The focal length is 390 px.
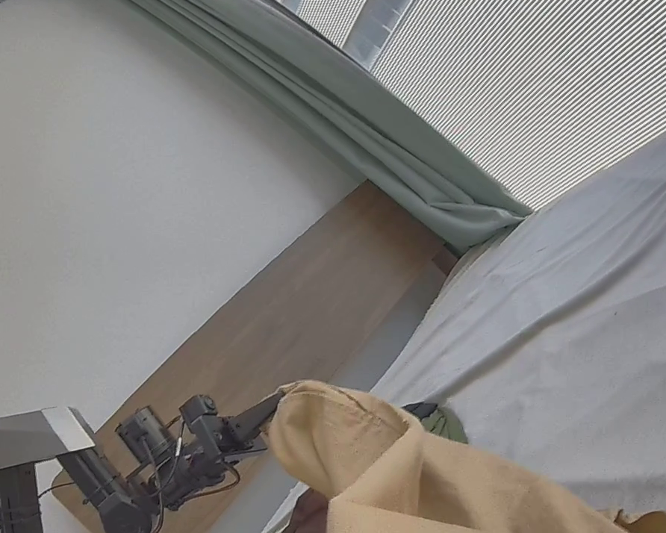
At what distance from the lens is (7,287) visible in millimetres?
948

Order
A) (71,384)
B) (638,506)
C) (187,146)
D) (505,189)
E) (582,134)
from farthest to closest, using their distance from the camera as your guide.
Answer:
(187,146), (505,189), (582,134), (71,384), (638,506)

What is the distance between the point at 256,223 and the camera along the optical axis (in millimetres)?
1334

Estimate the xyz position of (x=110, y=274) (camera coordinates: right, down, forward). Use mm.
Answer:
(-668, 1, 1081)

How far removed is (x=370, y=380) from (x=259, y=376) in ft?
1.165

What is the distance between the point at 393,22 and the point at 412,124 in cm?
34.5

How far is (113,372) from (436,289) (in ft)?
3.676

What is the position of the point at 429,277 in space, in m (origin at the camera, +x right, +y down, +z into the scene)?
(0.364, 0.035, 1.448)

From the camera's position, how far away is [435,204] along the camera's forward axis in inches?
52.14

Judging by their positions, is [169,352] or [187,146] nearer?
[169,352]

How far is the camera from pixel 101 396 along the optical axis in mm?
913

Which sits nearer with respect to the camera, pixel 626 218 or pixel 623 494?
pixel 623 494

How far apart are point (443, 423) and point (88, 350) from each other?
0.954 metres

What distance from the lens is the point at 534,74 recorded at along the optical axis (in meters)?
1.025

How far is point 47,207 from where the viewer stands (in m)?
1.098

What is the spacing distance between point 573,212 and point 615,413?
714 millimetres

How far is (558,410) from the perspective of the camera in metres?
0.402

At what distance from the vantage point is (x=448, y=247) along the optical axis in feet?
4.892

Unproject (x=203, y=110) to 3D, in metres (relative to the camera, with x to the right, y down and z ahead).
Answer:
(-0.503, -0.628, 1.487)

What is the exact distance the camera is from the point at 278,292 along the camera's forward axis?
1185 millimetres

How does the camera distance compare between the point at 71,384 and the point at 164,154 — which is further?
the point at 164,154

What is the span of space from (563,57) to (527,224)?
1.638 feet

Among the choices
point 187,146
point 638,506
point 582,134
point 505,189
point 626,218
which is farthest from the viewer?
point 187,146
